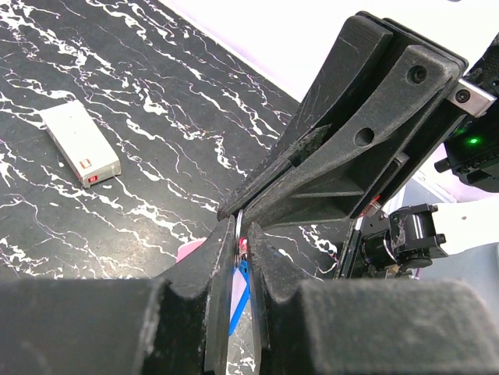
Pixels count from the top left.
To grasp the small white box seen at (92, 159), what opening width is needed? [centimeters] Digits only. 5.5
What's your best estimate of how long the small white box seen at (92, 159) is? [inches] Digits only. 4.7
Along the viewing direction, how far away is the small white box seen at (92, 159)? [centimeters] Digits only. 40.4
